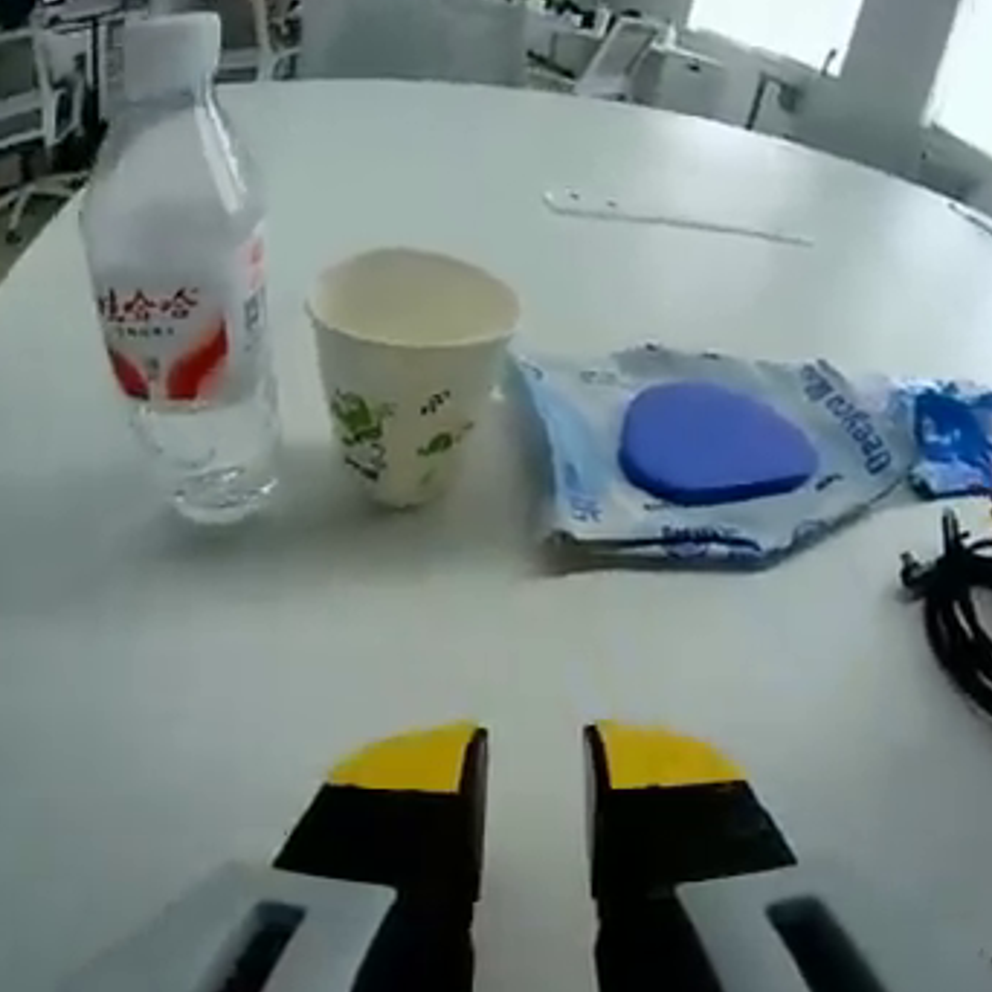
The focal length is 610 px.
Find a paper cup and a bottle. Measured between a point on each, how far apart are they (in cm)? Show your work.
Paper cup: pixel (419, 407), depth ≈ 19.7 cm
Bottle: pixel (175, 204), depth ≈ 13.0 cm
Offset in the image plane ≈ 7.5 cm
Depth offset = 19.7 − 13.0 = 6.7 cm
Straight-line distance = √(offset in the image plane² + depth offset²) = √(7.5² + 6.7²) = 10.1 cm
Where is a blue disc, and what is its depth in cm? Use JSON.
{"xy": [703, 442], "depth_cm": 27.9}
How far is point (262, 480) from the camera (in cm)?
21.4
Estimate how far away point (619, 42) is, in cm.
205.5
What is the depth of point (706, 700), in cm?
19.6
